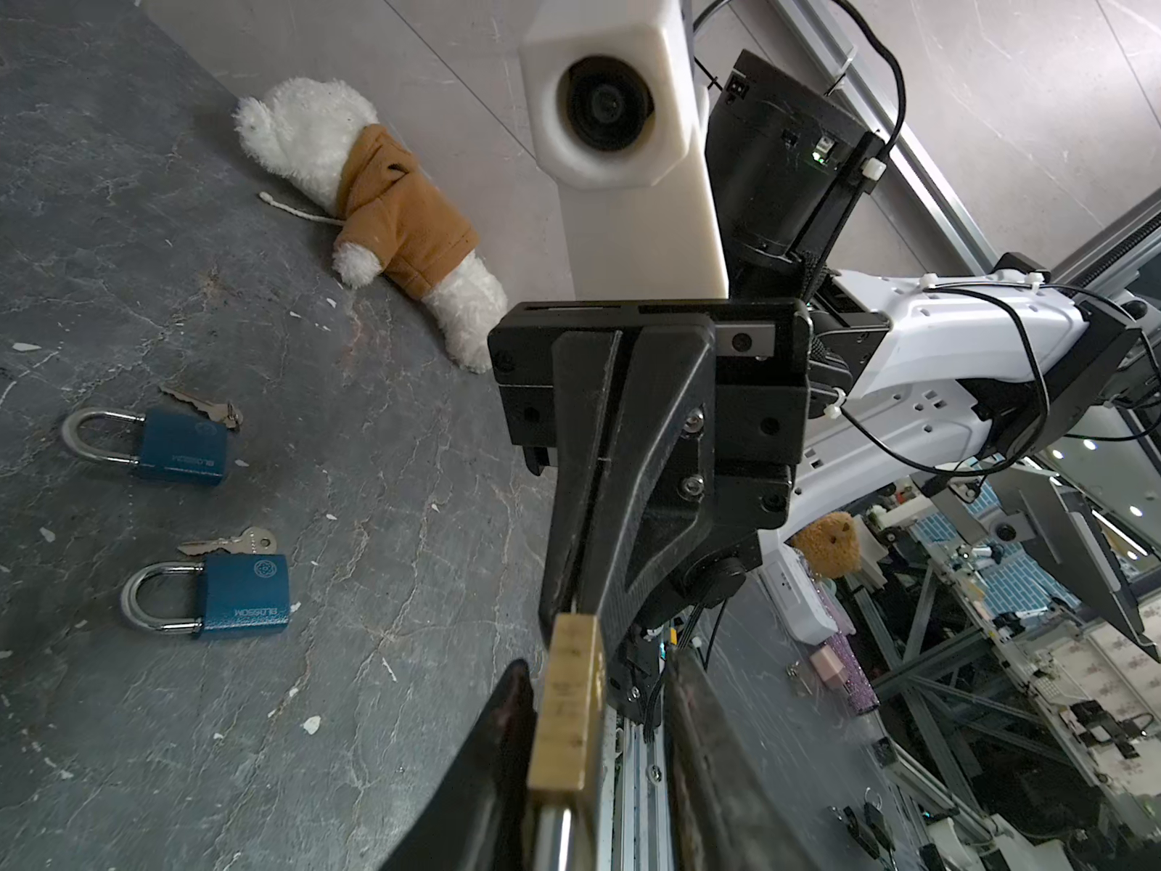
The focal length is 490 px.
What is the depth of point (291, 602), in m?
0.26
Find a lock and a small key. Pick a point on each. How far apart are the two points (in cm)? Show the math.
Lock: pixel (179, 443), depth ≈ 25.4 cm
Small key: pixel (257, 539), depth ≈ 26.4 cm
Offset across the image ≈ 6.0 cm
Depth offset = 26.4 - 25.4 = 1.0 cm
Distance = √(offset across the image² + depth offset²) = √(6.0² + 1.0²) = 6.1 cm
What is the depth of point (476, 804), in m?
0.06
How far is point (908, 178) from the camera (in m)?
0.55
